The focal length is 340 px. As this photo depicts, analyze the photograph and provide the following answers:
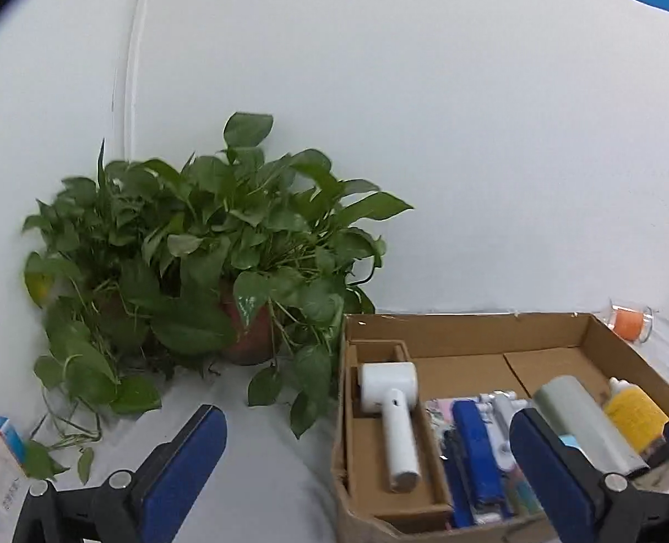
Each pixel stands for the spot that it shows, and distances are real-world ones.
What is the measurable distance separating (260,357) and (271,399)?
0.066m

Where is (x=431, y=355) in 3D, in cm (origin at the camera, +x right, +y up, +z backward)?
(13.1, -11.2, -43.6)

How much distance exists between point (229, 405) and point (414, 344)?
24.5 centimetres

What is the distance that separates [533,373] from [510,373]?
0.115 ft

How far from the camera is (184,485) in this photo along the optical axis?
0.237 feet

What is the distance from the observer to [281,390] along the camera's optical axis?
14.44 inches

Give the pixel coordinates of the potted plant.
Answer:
(211, 268)

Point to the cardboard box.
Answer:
(475,332)

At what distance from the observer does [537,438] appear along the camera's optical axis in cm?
7.9

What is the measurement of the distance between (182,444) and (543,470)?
103 mm

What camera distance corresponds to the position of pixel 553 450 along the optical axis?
7.0 centimetres

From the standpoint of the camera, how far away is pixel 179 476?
7.1cm

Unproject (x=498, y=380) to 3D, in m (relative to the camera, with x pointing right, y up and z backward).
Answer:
(0.210, -0.139, -0.385)

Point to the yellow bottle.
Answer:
(635, 414)

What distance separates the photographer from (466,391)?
36.9cm

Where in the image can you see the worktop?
(255, 505)

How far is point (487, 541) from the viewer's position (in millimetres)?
163

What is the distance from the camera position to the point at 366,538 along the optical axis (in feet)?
0.543
